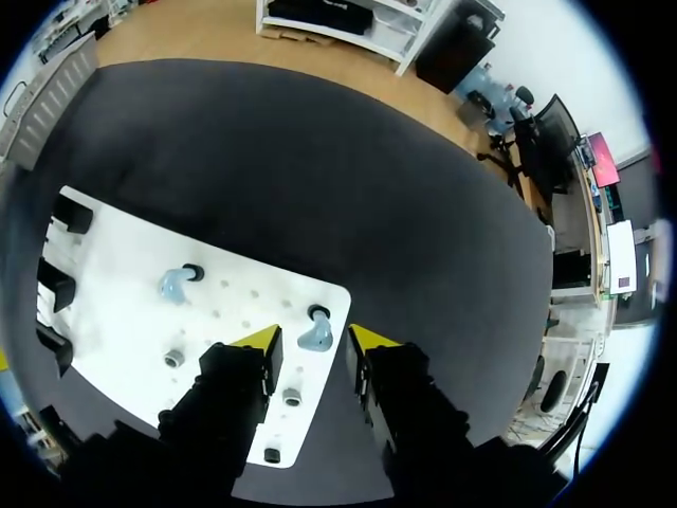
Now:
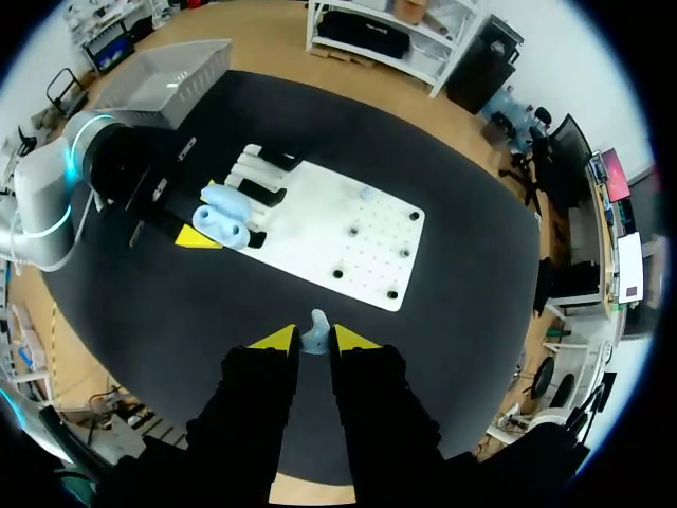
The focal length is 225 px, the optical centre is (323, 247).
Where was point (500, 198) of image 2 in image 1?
[509, 214]
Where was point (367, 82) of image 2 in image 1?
[322, 60]
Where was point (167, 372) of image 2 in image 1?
out of view
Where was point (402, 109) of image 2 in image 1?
[363, 88]
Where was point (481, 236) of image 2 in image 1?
[477, 302]
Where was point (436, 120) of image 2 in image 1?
[403, 99]
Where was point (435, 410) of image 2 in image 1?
out of view
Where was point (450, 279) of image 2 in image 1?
hidden
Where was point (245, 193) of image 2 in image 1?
[46, 281]
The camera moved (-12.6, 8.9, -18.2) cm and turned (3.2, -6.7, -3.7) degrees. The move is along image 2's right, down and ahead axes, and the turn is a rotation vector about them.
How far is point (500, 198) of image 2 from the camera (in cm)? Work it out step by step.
Match in image 1: (509, 214)
Lens distortion: too large to triangulate
Estimated depth: about 35.6 cm
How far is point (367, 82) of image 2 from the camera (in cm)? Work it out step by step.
Match in image 1: (322, 60)
Lens distortion: too large to triangulate
Estimated depth: about 132.2 cm
